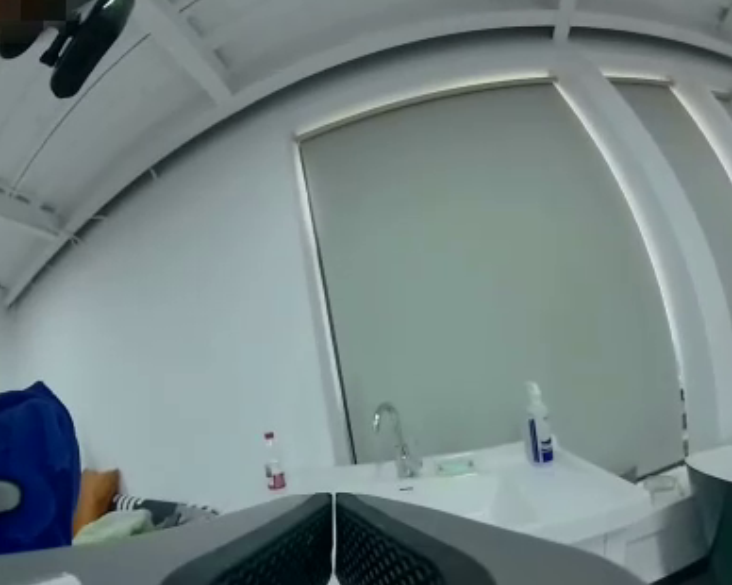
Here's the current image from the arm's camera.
How far away does the point at 576,451 sit from the point where this was shot? Tell me briefly.
=> Roughly 0.92 meters.
How far away does the point at 515,421 sit from the point where this was shot? Tell me briefly.
=> Roughly 1.00 meters.
How far away does the point at 308,95 sit from the point where this was shot? Tell me briefly.
=> Roughly 1.50 meters.
How far away does the point at 382,261 sit from the point where this was shot? Tell me briefly.
=> Roughly 1.29 meters.
How far away does the point at 357,100 sit from the point where this was shot? Tell me briefly.
=> Roughly 1.49 meters.
How far away does the point at 280,342 sit from the point where this was shot? Tell me briefly.
=> Roughly 1.09 meters.
